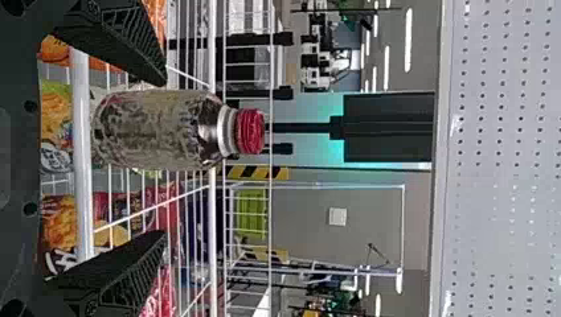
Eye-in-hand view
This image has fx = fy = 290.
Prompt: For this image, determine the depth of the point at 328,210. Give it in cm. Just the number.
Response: 206.6

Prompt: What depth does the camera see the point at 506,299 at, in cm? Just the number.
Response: 40.3

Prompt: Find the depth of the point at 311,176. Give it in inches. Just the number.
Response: 81.6

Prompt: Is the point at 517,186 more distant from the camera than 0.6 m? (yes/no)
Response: no

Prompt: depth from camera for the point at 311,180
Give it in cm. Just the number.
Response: 207.4

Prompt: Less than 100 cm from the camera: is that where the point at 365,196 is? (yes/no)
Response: no

